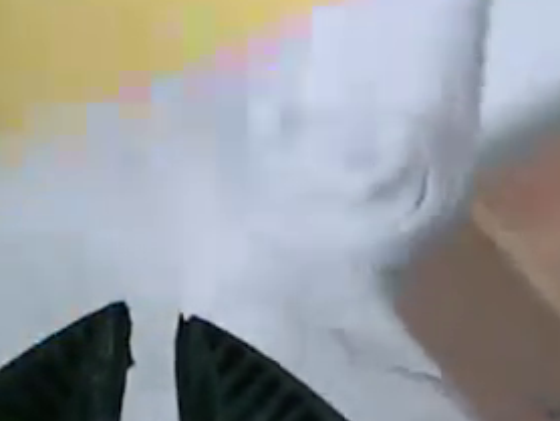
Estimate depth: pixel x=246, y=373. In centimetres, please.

12.0 centimetres

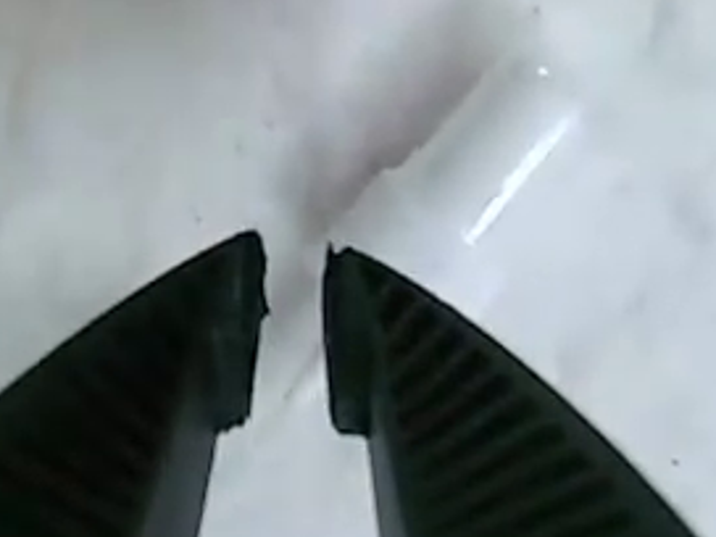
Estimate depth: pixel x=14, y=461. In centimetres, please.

10.0 centimetres

